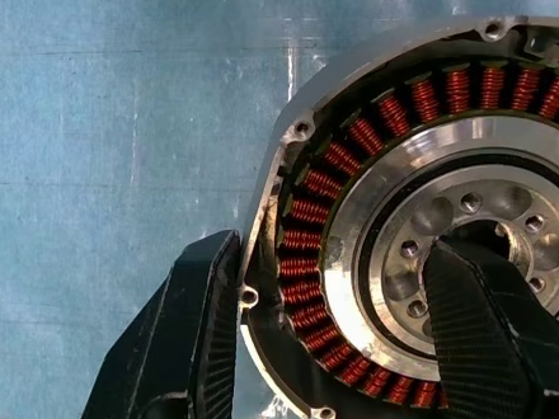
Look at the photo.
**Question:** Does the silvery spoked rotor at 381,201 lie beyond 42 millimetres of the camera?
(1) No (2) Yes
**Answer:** (2)

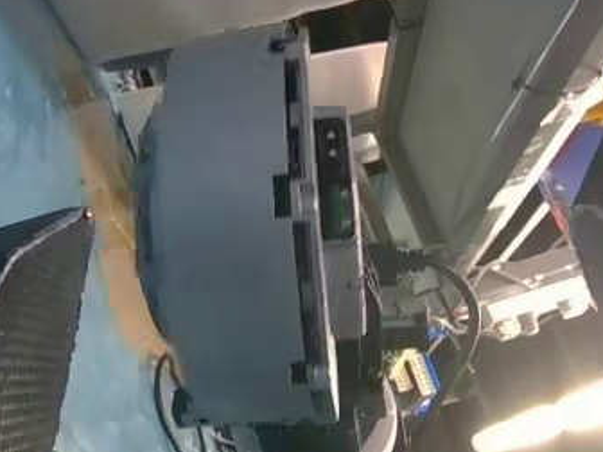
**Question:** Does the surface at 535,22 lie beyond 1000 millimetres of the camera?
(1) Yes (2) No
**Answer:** (2)

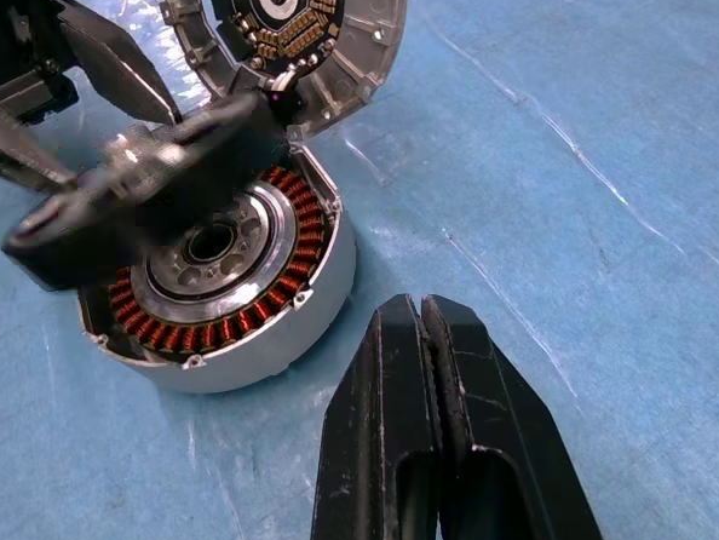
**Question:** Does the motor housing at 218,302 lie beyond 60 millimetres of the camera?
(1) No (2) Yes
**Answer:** (2)

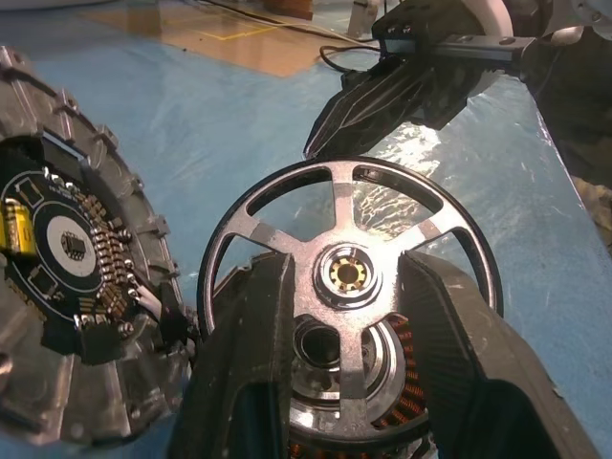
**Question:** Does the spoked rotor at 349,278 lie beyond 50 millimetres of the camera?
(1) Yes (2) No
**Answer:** (1)

